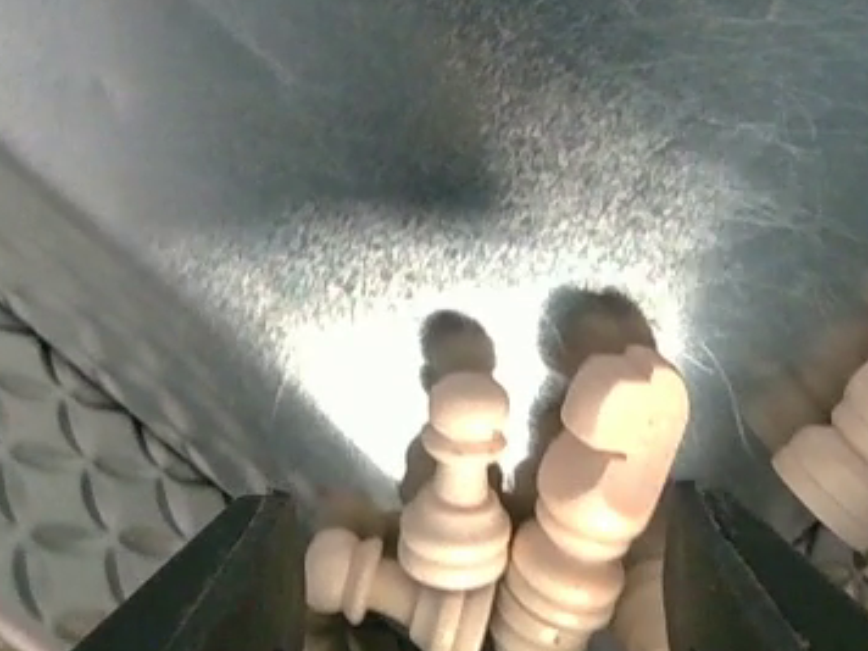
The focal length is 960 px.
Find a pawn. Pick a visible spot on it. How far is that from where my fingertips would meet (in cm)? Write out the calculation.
Where the fingertips would meet: at (486, 546), depth: about 9.5 cm
Pawn: at (457, 530), depth: about 12.9 cm
Ahead = object depth - fingertip depth = 12.9 - 9.5 = 3.4 cm
Right of the fingertips: about -0.4 cm
Down from the fingertips: about 1.0 cm
Distance = sqrt(ahead^2 + right^2 + down^2) = sqrt(3.4^2 + (-0.4)^2 + 1.0^2) = 3.6 cm
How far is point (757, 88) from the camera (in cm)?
13.2
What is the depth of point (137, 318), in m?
0.14
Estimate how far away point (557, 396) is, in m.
0.14
